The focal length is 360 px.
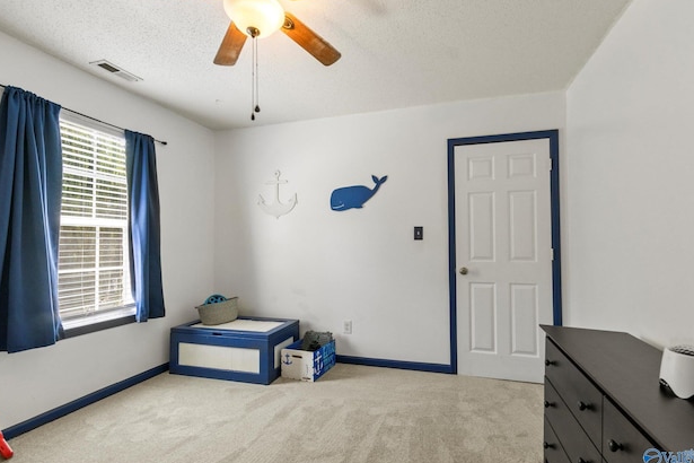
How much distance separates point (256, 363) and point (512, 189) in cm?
261

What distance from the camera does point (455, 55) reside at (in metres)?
2.38

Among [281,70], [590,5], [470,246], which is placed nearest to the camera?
[590,5]

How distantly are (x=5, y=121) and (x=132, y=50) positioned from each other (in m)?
0.85

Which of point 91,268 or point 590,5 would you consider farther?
point 91,268

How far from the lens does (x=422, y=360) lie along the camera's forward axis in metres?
3.22

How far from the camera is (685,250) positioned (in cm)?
136

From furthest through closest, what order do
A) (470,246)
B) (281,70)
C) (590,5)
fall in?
1. (470,246)
2. (281,70)
3. (590,5)

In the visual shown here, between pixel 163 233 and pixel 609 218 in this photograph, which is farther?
pixel 163 233

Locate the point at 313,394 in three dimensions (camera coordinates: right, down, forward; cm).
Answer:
(-26, 126, 274)

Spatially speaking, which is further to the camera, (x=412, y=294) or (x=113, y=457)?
(x=412, y=294)

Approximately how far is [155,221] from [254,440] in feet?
6.58

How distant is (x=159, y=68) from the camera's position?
256cm

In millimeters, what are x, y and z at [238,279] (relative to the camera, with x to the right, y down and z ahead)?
(-1175, 522, 3876)

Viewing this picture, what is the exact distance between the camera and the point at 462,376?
10.0 ft

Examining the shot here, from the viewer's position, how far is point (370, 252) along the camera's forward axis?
134 inches

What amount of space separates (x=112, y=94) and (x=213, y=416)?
101 inches

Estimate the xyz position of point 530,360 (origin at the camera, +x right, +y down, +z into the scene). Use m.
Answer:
(1.52, 1.07, 2.92)

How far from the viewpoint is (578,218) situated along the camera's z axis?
2.61 meters

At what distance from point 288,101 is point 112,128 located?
1.42 metres

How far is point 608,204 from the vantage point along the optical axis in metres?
2.05

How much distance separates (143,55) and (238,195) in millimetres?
1713

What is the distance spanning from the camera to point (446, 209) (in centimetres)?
319
